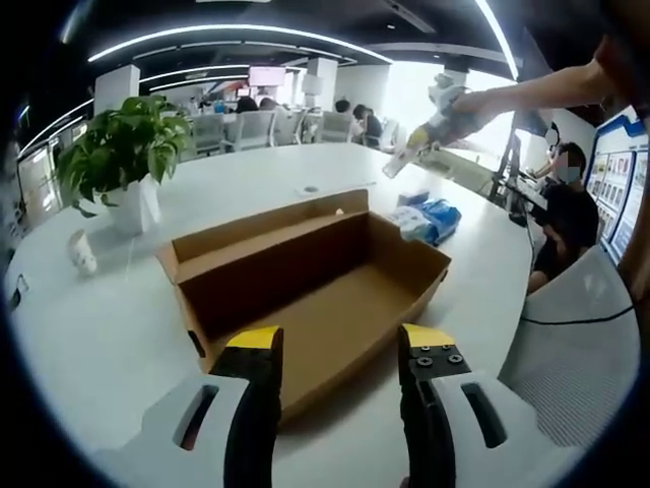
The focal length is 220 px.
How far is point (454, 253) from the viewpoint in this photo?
1.384 feet

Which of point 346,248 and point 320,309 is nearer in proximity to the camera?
point 320,309

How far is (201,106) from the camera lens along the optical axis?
13.789 ft

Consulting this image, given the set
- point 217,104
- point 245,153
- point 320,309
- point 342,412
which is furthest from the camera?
point 217,104

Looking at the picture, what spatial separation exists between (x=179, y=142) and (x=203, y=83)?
6509mm

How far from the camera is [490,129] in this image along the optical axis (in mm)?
3224

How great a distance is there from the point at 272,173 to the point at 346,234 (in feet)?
1.58

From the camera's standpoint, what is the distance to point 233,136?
6.504ft

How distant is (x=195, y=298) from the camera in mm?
193

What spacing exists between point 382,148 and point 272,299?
144.96 inches

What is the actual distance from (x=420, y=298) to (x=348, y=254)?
0.15 metres

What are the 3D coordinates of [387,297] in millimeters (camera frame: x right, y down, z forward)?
(79, 90, 304)

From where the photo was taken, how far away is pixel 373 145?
336.5 cm

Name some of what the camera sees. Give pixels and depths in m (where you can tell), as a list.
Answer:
- potted plant (123, 153)
- white table (113, 324)
- brown cardboard shoe box (315, 280): 0.319 m
- person (564, 203)

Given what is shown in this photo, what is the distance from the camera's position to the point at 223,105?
4149 millimetres

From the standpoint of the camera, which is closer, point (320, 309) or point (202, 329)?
point (202, 329)

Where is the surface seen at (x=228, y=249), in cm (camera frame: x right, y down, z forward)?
(-17.7, 2.1, 32.9)

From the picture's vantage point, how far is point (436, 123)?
0.33m
